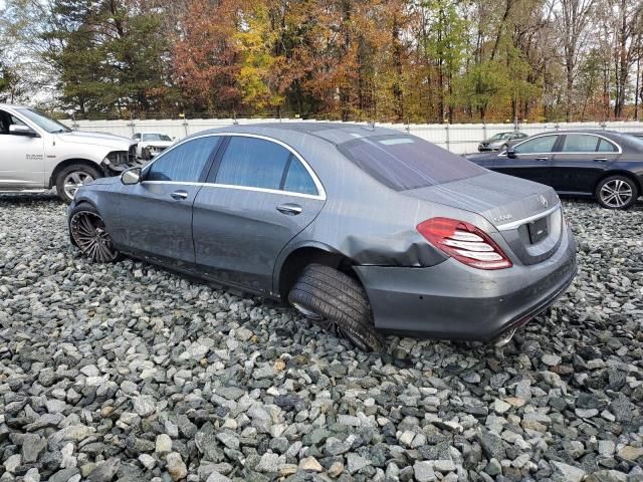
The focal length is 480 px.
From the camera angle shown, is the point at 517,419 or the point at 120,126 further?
the point at 120,126

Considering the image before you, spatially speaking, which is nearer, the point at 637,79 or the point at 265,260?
the point at 265,260

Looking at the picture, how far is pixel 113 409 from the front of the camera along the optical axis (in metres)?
2.61

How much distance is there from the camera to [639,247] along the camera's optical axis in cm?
537

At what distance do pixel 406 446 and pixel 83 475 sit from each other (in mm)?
1470

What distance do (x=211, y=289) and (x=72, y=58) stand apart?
33.7 meters

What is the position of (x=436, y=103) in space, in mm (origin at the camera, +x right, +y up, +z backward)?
(9291, 11076, -39031)

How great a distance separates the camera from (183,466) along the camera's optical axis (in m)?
2.19

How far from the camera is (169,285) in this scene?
14.6 ft

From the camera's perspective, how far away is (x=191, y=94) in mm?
33688

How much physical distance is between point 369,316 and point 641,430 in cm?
147

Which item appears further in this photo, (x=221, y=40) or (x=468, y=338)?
(x=221, y=40)

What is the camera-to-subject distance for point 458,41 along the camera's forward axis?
116ft

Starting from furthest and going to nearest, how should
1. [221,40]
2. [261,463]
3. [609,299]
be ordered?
[221,40] → [609,299] → [261,463]

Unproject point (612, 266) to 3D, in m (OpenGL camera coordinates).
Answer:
(2.83, -0.25, -4.70)

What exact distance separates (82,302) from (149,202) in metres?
1.02

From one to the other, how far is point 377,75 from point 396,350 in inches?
1328

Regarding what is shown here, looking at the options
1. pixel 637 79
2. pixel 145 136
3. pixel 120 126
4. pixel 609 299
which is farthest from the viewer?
pixel 637 79

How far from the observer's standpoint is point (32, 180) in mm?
8203

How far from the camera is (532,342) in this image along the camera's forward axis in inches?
127

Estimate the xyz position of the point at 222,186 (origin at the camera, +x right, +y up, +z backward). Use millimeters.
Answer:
(-758, 420, -3703)

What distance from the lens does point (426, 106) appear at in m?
38.9

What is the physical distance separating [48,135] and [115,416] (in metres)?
7.20
